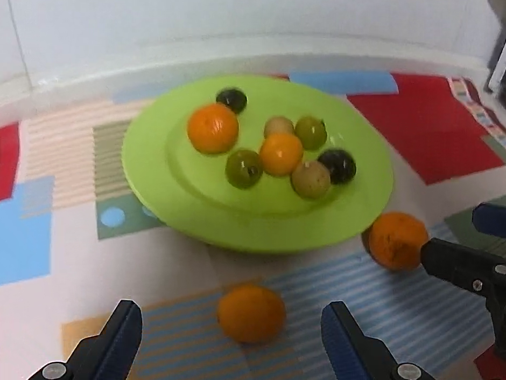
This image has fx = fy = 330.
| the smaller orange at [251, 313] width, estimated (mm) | 36 |
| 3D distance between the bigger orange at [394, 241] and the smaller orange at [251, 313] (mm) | 101 |
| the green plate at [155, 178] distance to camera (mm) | 231 |
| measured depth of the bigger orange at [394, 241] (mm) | 187 |
